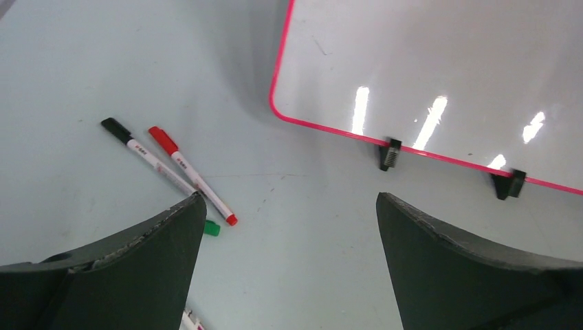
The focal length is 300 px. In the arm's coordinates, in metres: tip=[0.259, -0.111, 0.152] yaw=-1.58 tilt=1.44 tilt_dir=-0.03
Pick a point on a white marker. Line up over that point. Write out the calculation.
White marker: pixel (110, 124)
Going straight down, the gripper lands at: (266, 271)
Error right in the picture ≈ -0.176 m
Error up in the picture ≈ 0.142 m
Picture right, in the arm's axes = (cos(yaw), sin(yaw)) = (cos(-1.58), sin(-1.58)) = (-0.009, -1.000)
Picture up, in the arm's axes = (-sin(yaw), cos(yaw)) = (1.000, -0.009)
Move = error right · picture right + error up · picture up = -0.176 · (-0.009, -1.000) + 0.142 · (1.000, -0.009) = (0.144, 0.175) m
Target = tip + move = (0.259, -0.111) + (0.144, 0.175) = (0.403, 0.064) m
Length of the move = √(0.144² + 0.175²) = 0.227 m
Lined up before the move (within 0.02 m)? 0.227 ≥ 0.02, so no
